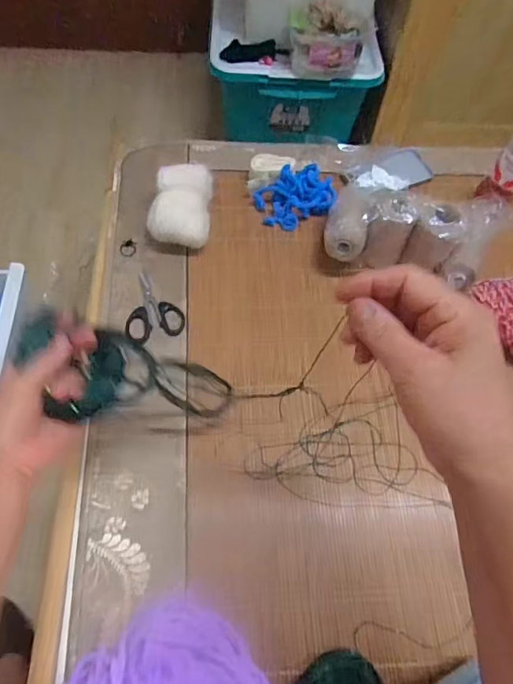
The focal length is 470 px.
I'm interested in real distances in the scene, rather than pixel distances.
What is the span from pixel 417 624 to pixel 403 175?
64.9 centimetres

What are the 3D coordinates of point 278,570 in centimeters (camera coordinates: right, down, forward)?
(2.3, 24.6, 50.6)

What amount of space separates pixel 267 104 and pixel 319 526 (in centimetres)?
119.9

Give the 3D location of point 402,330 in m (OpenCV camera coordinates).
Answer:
(0.081, -0.006, 0.260)

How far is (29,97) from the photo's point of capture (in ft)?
5.379

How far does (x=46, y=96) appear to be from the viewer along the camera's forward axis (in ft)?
5.341

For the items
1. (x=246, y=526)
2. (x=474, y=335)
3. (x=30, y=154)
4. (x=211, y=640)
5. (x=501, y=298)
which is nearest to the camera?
(x=474, y=335)

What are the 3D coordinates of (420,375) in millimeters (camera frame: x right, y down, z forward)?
(87, 18, 248)

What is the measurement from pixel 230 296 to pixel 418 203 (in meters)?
0.286

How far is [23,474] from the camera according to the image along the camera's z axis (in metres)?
0.352

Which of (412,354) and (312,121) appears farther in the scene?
(312,121)

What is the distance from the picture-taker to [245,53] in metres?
1.257

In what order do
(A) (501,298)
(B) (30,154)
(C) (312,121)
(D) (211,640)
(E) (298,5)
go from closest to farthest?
(D) (211,640), (A) (501,298), (E) (298,5), (C) (312,121), (B) (30,154)

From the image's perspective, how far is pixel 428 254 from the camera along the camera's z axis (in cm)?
63.8

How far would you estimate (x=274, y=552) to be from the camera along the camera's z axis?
20.27 inches

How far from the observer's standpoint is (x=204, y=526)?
52.0cm

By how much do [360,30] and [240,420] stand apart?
1.085 meters

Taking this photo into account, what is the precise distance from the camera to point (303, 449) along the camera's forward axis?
56.4 cm

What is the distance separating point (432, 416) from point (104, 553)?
0.406 m

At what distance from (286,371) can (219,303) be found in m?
0.141

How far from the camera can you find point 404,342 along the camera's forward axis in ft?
0.842

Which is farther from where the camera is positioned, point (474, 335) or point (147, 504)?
point (147, 504)

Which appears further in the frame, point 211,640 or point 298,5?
point 298,5
